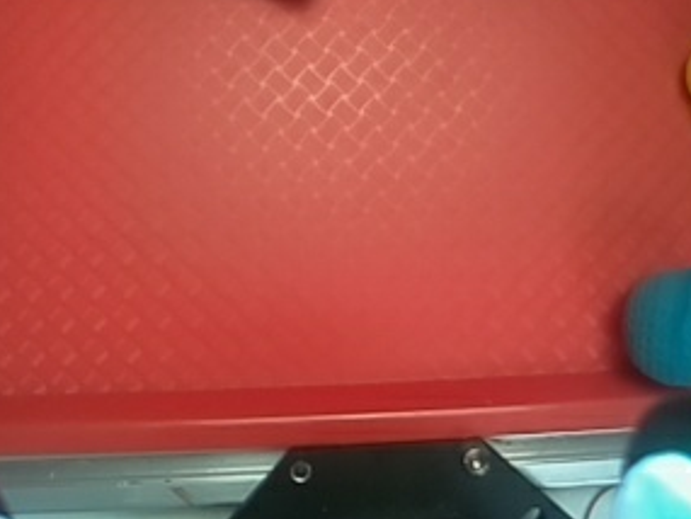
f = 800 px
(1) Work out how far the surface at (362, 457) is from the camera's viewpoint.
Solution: 27.2 centimeters
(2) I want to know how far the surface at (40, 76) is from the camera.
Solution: 28.3 centimeters
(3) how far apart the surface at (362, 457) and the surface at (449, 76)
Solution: 13.8 centimeters
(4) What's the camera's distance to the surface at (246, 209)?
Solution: 28.5 centimeters
